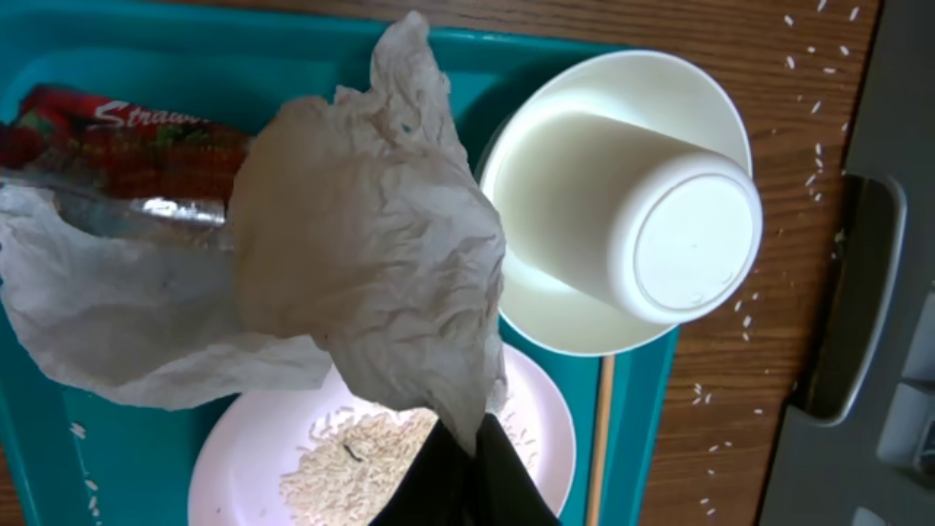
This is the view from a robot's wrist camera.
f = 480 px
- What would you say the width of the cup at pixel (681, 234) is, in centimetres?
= 5.7
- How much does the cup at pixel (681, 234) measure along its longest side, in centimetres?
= 9.0
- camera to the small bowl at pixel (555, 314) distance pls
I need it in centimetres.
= 19.0
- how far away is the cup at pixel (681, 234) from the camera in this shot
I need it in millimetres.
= 144
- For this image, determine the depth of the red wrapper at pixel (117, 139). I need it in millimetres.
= 149
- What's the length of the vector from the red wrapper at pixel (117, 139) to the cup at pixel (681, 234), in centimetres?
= 17.9
